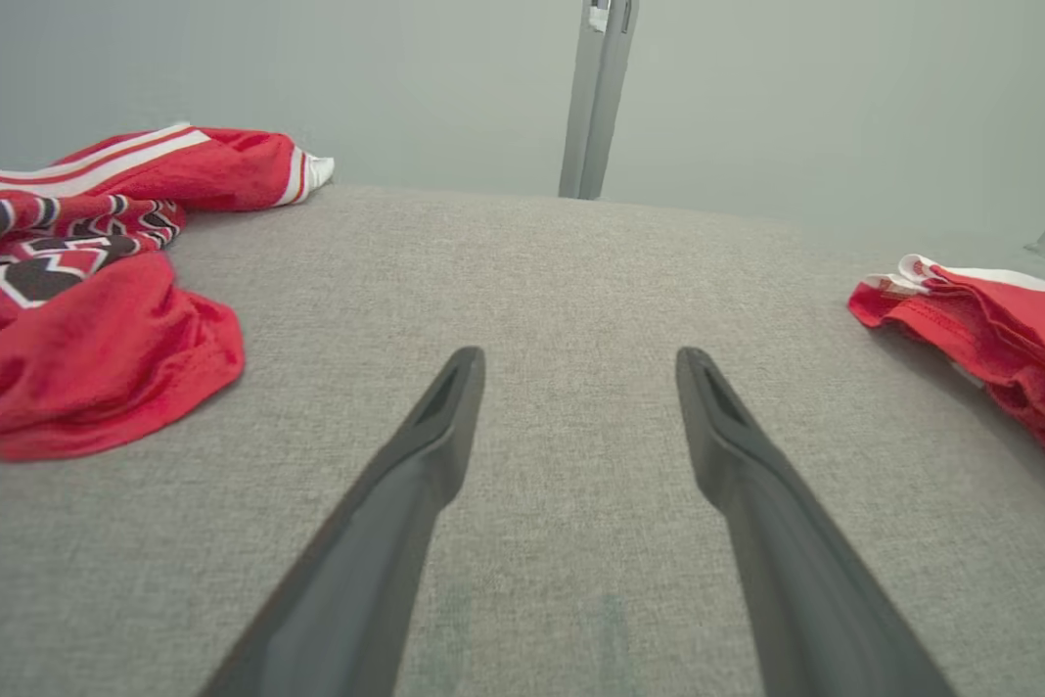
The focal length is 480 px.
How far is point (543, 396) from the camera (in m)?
0.21
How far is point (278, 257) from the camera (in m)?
0.27
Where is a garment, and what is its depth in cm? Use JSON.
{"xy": [1035, 352], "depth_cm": 21.9}
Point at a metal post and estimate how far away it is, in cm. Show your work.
Location: (598, 97)
Endpoints: (570, 94), (619, 101)
Span in the image = √((619 - 570)² + (101 - 94)²) = 49 px
Physical span ≈ 7.2 cm
Depth = focal length · physical span / span in the image = 480 · 7.2 / 49 = 70.5 cm
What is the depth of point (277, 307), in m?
0.23
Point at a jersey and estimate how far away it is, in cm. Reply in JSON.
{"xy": [66, 293], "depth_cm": 17.1}
